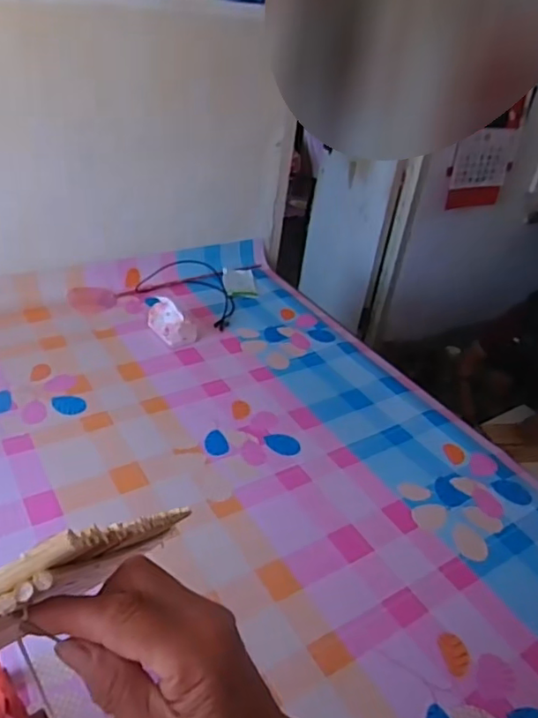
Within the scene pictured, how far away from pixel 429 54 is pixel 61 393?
5.479 feet

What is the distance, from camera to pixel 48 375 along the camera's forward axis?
145.0cm

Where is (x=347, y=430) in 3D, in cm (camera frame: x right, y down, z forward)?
(19.1, 17.2, 139.4)

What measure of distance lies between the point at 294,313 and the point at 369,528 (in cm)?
80.9

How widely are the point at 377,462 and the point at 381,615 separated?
0.411m

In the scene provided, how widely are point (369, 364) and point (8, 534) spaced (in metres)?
0.967

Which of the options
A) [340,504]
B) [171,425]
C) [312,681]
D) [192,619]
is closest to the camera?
[192,619]

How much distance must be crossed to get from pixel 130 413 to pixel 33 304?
53.5cm

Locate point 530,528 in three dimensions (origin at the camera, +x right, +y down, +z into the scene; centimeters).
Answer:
(51.1, 33.2, 112.7)

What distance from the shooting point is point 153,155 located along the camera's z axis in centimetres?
169.1

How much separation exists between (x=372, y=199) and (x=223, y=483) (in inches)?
59.47

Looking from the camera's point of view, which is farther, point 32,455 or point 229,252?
point 229,252

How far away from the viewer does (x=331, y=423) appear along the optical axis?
1412mm

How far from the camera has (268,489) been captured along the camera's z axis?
119.9cm

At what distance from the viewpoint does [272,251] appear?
1.996 meters

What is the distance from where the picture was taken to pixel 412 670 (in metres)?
0.913

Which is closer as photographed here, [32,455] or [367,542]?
[367,542]

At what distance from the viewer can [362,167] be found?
2.354m

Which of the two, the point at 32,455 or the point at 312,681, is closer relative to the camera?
the point at 312,681

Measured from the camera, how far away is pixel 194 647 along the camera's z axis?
0.234m

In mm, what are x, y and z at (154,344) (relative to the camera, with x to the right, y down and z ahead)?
(-316, -40, 1597)

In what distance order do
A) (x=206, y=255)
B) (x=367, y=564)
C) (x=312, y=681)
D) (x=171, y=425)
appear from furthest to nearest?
(x=206, y=255), (x=171, y=425), (x=367, y=564), (x=312, y=681)

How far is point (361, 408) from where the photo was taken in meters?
1.433
